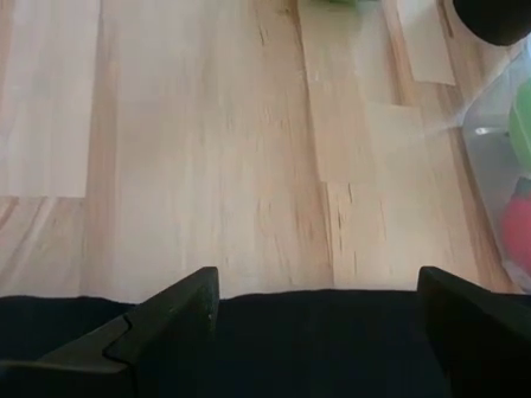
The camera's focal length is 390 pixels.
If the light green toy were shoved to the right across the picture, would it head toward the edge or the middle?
The edge
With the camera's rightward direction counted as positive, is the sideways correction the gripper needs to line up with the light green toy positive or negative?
Positive
